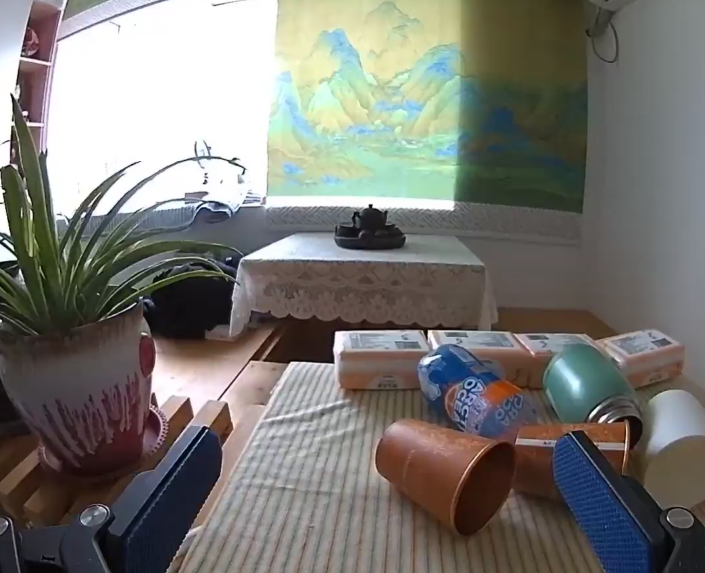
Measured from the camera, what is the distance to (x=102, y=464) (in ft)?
0.937

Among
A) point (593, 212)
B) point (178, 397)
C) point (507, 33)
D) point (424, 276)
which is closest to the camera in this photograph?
point (178, 397)

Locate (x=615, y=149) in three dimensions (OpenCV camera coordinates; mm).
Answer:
(1140, -629, 1443)

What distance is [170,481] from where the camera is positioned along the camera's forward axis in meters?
0.080

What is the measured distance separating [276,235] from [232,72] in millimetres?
1269

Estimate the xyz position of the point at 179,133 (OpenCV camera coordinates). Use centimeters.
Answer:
(-114.6, -101.0, 236.2)

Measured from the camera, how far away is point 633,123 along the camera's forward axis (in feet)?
4.164

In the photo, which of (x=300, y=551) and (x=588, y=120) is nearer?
(x=300, y=551)

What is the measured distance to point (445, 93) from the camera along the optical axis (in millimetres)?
1592

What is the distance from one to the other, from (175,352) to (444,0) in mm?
1826

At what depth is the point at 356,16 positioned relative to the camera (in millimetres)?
1541

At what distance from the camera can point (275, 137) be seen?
1.727 meters

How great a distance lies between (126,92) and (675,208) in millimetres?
3168

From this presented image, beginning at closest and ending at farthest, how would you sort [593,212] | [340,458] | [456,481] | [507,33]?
[456,481] → [340,458] → [507,33] → [593,212]

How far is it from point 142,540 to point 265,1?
2.872 meters

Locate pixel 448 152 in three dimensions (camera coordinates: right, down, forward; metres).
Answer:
(0.405, -0.584, 1.659)

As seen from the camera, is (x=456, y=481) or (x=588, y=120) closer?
(x=456, y=481)

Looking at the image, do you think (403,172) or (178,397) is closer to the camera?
(178,397)

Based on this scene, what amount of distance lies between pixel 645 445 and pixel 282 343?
1.330 meters

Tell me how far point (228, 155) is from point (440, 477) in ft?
8.243

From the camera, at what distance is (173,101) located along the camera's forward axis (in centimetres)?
230.5

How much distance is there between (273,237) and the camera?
1.824m

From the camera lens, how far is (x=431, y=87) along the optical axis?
5.228 ft
